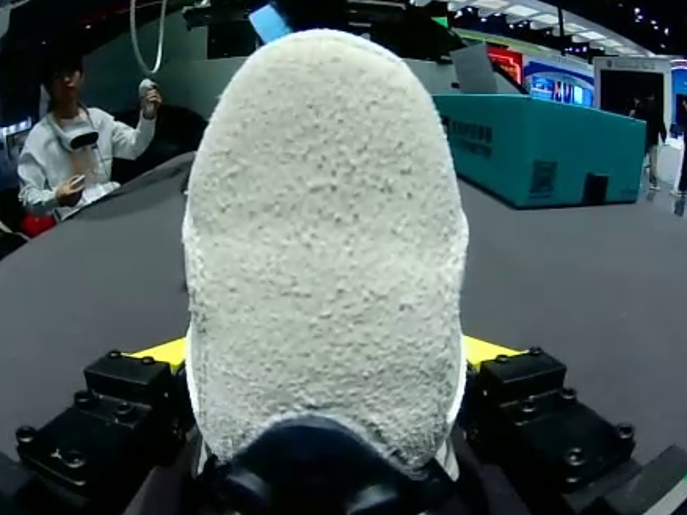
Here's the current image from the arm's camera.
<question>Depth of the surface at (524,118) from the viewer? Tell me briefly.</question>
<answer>Estimated at 13 inches.</answer>
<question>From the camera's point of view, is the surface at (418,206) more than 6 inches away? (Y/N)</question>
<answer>N</answer>
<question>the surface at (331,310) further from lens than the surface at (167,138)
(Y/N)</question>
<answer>N</answer>
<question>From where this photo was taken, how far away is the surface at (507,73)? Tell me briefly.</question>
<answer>Around 93 inches.</answer>
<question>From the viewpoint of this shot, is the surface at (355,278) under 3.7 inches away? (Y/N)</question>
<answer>Y</answer>
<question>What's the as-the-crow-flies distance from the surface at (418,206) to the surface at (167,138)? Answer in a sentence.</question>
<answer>They're about 107 inches apart.</answer>
